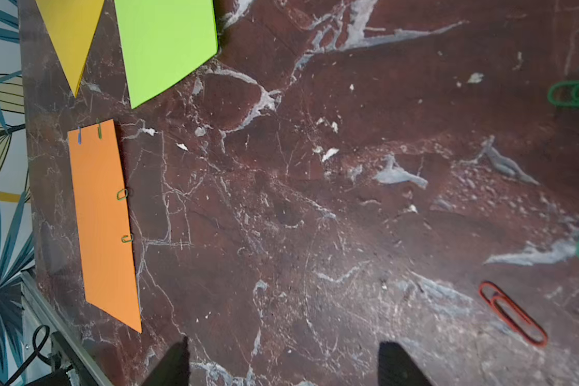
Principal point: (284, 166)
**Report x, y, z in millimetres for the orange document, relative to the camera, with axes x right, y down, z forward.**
(-209, 71, 406)

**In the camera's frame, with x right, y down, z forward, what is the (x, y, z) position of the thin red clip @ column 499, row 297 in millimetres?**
(90, 52, 143)

